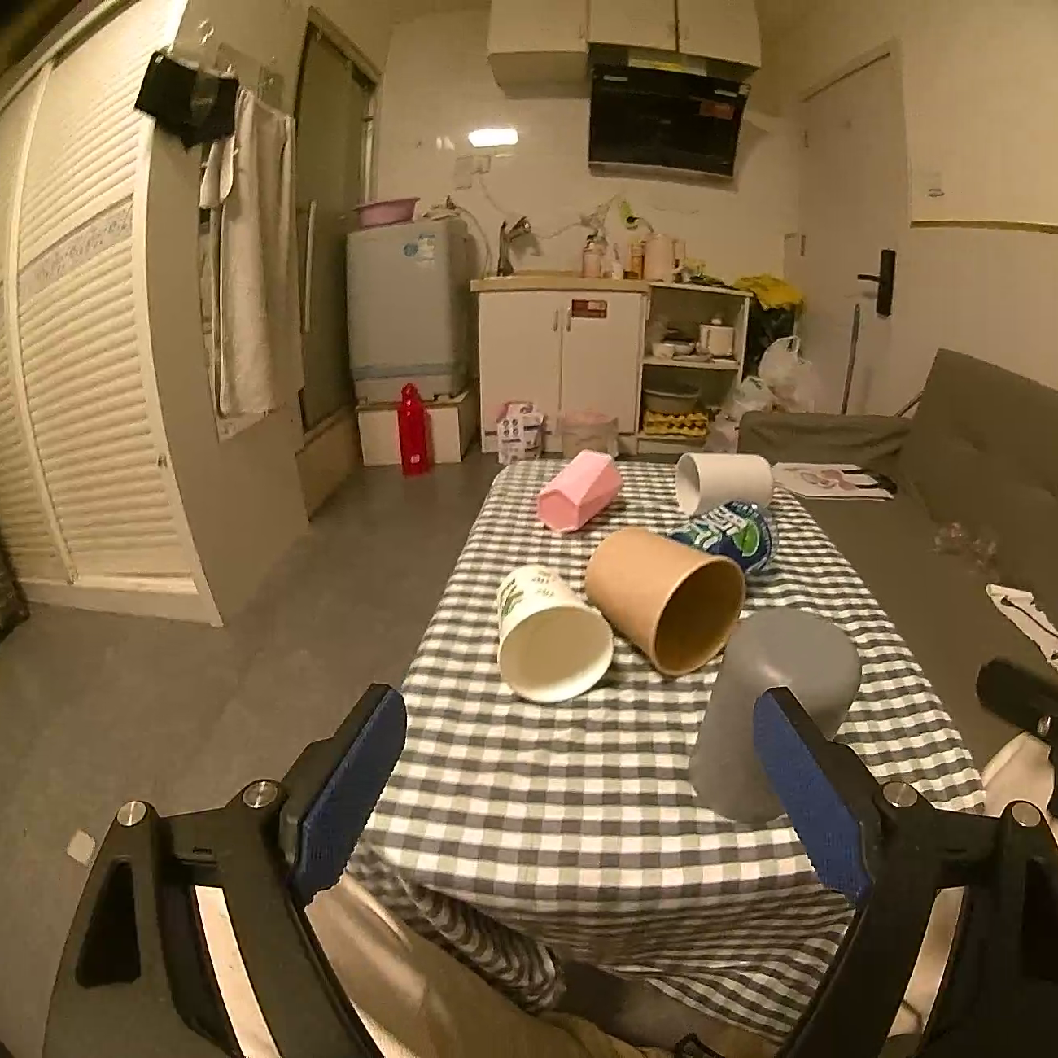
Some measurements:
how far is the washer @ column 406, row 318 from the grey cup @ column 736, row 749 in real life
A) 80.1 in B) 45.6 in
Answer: A)
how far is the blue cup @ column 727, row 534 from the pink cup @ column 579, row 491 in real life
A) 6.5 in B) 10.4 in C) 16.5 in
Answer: A)
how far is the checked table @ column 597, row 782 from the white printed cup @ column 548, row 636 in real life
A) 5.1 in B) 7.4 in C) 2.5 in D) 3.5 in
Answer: D)
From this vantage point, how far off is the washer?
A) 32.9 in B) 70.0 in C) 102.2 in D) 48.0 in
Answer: B)
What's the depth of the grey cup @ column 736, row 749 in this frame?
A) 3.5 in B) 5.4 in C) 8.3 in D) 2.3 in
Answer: C)
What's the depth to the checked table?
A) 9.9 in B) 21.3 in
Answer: A)
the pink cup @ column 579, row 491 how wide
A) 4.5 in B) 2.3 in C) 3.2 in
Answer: B)
